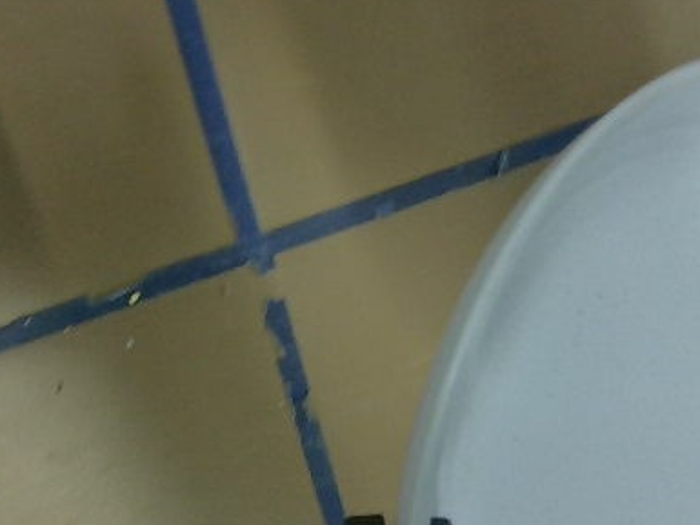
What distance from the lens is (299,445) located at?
0.35m

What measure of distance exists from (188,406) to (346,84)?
0.14 m

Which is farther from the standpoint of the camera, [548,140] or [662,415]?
[548,140]

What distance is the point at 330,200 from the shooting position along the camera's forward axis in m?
0.33

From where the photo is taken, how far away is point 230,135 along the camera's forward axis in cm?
30.7

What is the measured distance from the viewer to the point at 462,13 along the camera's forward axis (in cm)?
32.1

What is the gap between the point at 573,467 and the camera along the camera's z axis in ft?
0.72

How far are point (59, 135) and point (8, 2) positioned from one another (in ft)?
0.15

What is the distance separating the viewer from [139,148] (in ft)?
0.98

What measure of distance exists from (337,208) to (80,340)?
0.11m

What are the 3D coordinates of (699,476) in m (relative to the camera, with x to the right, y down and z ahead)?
(0.097, 0.060, 0.236)

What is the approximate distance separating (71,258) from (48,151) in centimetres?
3.9

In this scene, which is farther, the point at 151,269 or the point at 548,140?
the point at 548,140

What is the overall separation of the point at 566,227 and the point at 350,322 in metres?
0.15

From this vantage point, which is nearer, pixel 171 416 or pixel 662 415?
pixel 662 415

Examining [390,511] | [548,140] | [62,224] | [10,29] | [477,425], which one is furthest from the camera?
[390,511]

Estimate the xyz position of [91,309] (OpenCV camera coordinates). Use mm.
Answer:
(-95, 17, 309)

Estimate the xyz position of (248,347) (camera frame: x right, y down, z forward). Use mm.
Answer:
(-40, 34, 334)

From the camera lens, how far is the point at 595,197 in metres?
0.21

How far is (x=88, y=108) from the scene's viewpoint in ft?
0.94

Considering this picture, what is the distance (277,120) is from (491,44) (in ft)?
0.29

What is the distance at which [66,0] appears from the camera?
276mm

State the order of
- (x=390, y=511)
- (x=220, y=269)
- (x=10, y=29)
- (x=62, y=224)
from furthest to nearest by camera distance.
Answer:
(x=390, y=511) → (x=220, y=269) → (x=62, y=224) → (x=10, y=29)
